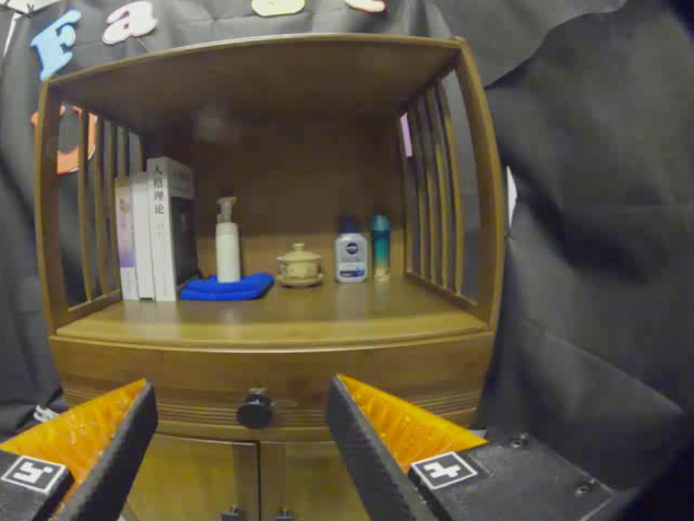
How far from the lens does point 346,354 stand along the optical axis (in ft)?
1.17

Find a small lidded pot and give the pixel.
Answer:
(298, 265)

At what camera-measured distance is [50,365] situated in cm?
81.5

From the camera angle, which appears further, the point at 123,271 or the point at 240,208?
the point at 240,208

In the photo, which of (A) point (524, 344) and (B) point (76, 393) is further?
(A) point (524, 344)

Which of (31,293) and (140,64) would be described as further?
(31,293)

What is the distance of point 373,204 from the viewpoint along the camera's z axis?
70.7 centimetres

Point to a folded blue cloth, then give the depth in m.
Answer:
(226,287), 0.547 m

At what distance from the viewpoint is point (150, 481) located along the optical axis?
0.34 meters

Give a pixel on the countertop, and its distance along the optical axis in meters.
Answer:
[288, 315], 0.467 meters

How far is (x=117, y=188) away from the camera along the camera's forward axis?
479 millimetres

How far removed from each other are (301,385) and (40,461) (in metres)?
0.32

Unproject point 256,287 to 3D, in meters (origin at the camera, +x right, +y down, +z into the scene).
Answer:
(-0.147, 0.052, 0.566)

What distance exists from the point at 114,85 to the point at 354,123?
0.47 m

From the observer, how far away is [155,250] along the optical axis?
504 mm

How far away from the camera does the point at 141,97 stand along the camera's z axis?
16.28 inches

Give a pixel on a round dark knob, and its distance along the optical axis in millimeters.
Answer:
[254,407], 310 millimeters

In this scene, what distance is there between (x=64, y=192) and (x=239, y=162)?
0.64m

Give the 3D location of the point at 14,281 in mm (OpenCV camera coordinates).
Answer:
(-1064, 99, 764)

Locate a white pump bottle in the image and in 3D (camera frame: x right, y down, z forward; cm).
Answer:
(228,241), at (-21.8, -3.9, 62.6)

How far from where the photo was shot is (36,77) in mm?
722

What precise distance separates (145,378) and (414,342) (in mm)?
302
